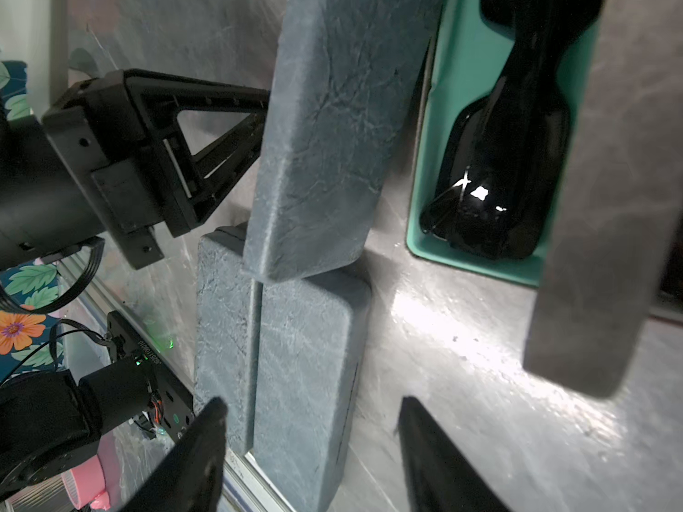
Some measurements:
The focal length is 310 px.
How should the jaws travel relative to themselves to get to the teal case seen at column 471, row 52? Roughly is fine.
It's 7cm to the right, 10cm up and 9cm forward.
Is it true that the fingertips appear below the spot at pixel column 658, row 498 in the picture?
No.
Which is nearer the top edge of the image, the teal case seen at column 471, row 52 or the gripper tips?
The teal case seen at column 471, row 52 is closer to the top edge than the gripper tips.
